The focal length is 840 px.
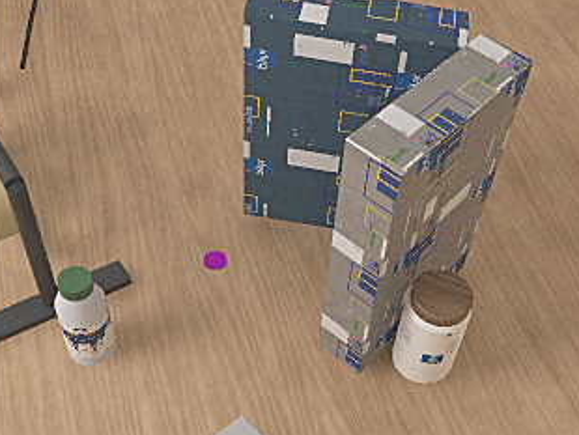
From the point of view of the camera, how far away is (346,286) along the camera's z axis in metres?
0.761

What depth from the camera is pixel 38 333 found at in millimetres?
860

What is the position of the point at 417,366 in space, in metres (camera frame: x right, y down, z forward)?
(0.125, 0.146, 0.811)

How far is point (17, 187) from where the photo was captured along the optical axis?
74.1 centimetres

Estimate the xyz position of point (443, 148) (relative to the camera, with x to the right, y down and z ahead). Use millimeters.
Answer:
(121, -54, 660)

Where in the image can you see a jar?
(432, 325)

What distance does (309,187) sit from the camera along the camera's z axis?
0.921m

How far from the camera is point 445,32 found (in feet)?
2.508

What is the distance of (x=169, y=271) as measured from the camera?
91.7 cm

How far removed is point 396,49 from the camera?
2.513ft

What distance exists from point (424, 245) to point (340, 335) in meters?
0.127

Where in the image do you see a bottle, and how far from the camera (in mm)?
(84, 316), 778 mm

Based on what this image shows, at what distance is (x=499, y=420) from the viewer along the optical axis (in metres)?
0.813
